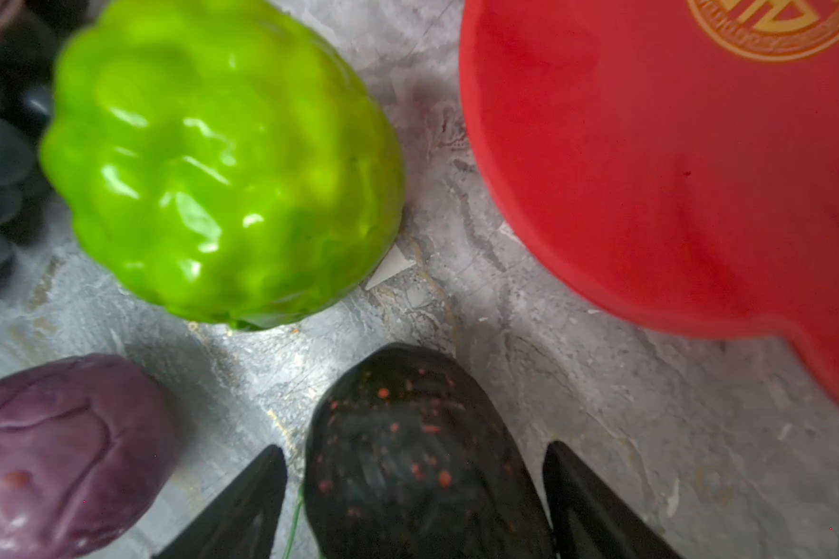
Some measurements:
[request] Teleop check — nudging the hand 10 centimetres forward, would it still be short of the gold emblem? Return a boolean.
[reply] false
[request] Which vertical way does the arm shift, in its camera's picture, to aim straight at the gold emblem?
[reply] up
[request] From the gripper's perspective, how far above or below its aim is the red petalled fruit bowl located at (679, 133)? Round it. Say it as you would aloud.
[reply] up eight centimetres
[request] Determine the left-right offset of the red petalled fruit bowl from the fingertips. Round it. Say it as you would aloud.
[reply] right nine centimetres
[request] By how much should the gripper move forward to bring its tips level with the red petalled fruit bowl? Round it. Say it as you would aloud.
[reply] five centimetres
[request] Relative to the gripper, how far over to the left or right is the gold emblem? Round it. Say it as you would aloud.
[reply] right twelve centimetres
